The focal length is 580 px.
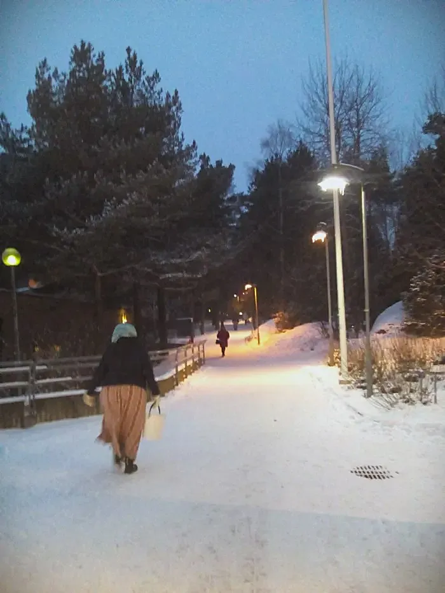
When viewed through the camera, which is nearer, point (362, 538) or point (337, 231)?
point (362, 538)

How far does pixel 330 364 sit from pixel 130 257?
8513mm

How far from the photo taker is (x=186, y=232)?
81.3 feet

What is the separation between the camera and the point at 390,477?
623 centimetres

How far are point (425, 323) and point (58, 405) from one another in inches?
615

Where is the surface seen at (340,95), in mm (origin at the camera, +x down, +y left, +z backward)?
(-10906, -6402, -31281)

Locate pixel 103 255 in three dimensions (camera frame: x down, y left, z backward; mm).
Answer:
(-1468, 4234, -20469)

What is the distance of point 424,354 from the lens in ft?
42.9

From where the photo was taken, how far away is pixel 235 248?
3575 cm

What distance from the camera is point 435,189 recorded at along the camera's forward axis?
21.6 meters

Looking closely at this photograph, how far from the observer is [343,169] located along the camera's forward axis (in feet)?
48.0

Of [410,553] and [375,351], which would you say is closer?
[410,553]

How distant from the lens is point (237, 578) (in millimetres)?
3941

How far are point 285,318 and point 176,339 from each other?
14.2m

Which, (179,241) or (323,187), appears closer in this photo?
(323,187)

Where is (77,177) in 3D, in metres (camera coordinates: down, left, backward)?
(-4.21, 5.10, -20.31)

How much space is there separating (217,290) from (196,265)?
3112 cm

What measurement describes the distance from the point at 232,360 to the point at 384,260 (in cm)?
1230

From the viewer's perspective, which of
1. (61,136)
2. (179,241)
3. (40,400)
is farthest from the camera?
(179,241)

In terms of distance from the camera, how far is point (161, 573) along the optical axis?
13.1 ft

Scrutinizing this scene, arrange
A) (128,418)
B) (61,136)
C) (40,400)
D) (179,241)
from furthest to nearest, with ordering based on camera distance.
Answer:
(179,241) > (61,136) > (40,400) > (128,418)

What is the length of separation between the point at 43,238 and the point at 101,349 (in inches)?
196

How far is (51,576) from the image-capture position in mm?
4012
